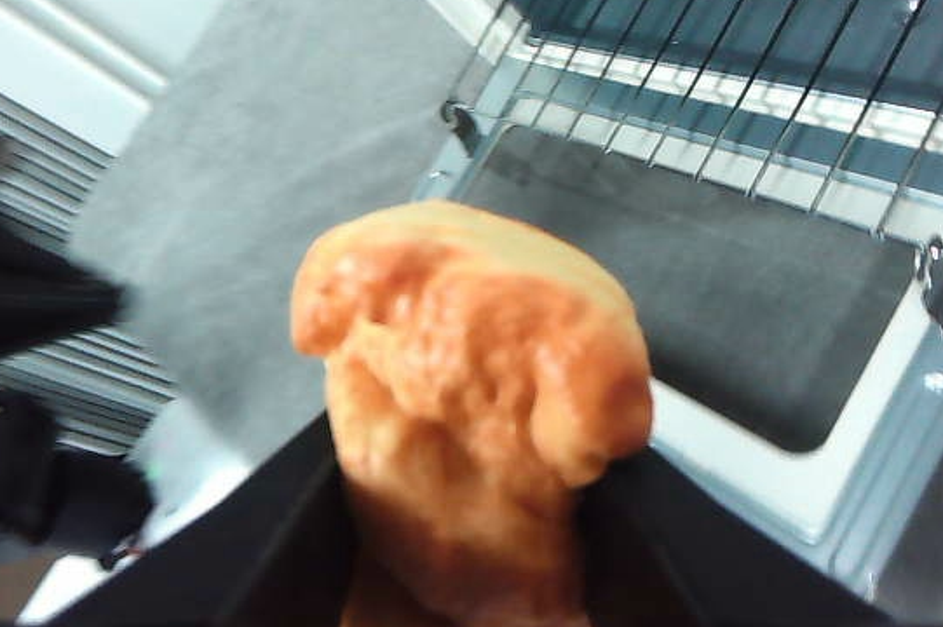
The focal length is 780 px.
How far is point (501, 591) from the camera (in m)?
0.084
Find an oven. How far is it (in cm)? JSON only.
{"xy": [731, 84], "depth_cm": 36.2}
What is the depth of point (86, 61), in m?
1.355
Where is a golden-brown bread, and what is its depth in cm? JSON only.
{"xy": [483, 347], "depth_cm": 8.4}
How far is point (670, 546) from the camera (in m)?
0.076
